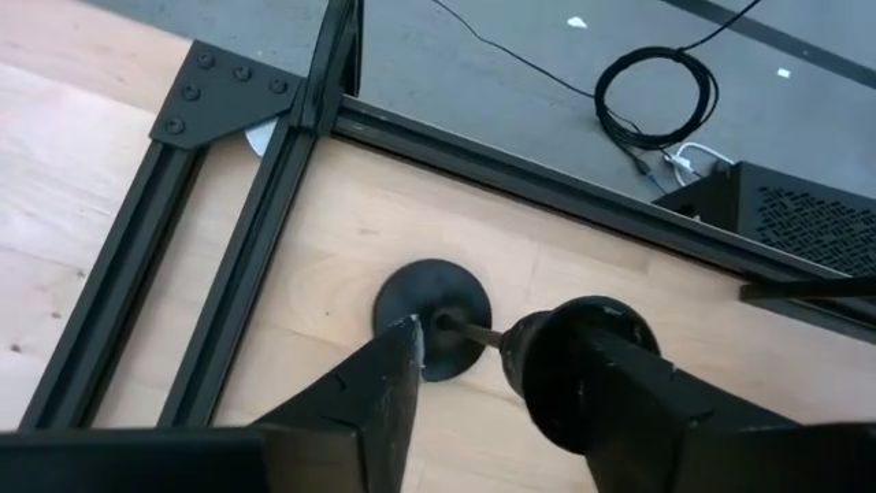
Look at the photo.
Ignoring sideways offset, the black frame rail @ (233, 93) is ahead of the fingertips along the gripper's axis by 14.1cm.
Measured sideways from the fingers, the position of the black frame rail @ (233, 93) is 11.6cm left.
Seen from the wrist camera, the black frame rail @ (233, 93) sits off the gripper axis vertically, at 5.4cm up.
